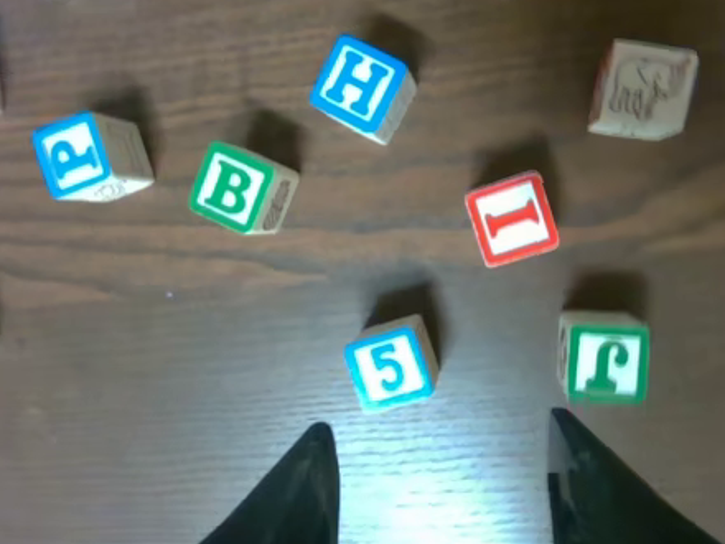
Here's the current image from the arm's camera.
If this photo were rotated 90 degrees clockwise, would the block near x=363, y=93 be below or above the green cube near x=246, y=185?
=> Below
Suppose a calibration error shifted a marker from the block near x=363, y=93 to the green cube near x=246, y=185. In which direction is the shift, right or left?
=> Left
